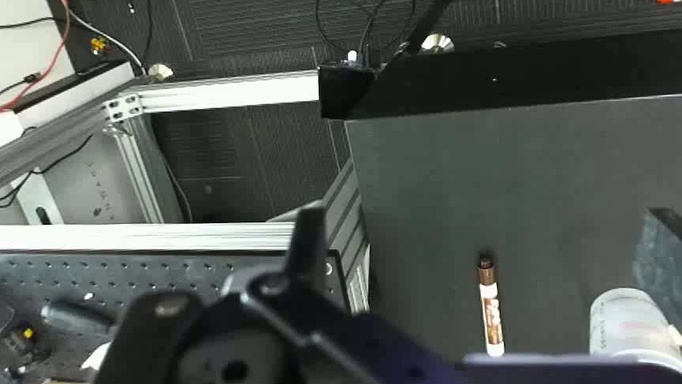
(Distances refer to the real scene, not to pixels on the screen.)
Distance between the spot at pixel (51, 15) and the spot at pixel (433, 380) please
1.43 m
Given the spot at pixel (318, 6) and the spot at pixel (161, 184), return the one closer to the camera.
The spot at pixel (318, 6)
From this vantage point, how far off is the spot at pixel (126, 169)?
1.36 m
